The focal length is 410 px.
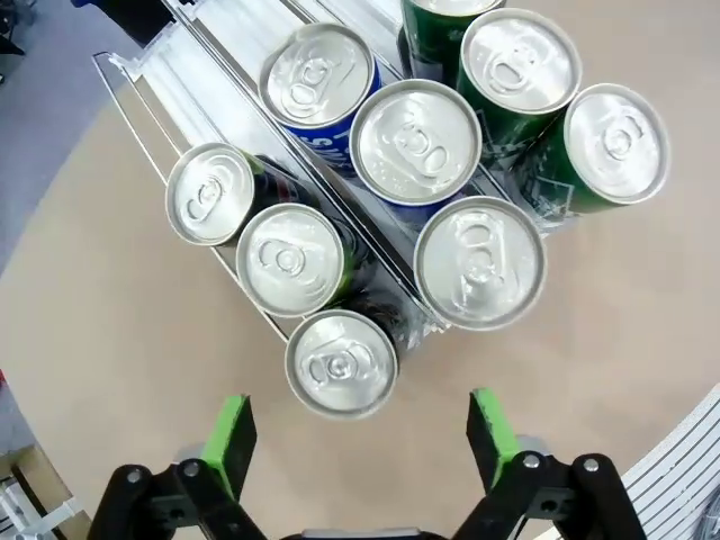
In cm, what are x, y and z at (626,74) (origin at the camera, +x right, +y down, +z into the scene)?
(21.9, -16.5, 25.5)

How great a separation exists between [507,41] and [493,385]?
23.9 cm

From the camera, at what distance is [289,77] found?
160 millimetres

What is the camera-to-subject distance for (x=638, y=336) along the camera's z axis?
0.878 ft

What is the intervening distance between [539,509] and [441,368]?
8.26 inches

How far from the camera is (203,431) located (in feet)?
1.102

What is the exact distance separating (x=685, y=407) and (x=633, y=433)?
58mm

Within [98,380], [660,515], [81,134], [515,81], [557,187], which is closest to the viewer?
[515,81]

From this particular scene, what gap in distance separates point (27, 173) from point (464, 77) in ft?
7.175

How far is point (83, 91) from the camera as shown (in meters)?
1.396

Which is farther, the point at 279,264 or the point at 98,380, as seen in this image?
the point at 98,380

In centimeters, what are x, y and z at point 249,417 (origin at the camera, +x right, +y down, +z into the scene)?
(-4.1, 5.2, 13.6)

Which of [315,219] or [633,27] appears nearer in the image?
[315,219]

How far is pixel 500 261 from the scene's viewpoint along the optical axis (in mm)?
148

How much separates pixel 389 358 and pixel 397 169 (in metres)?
0.081

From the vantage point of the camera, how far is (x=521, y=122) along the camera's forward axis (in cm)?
15.2

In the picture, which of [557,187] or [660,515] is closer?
[557,187]

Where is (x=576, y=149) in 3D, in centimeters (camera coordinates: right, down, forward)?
(8.6, -5.0, 14.0)

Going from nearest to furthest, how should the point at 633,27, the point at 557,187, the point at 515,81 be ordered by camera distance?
the point at 515,81 → the point at 557,187 → the point at 633,27

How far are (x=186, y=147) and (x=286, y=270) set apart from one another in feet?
0.704

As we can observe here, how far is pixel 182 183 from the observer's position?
186 mm

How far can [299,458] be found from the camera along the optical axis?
1.051ft

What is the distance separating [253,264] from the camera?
18.5cm
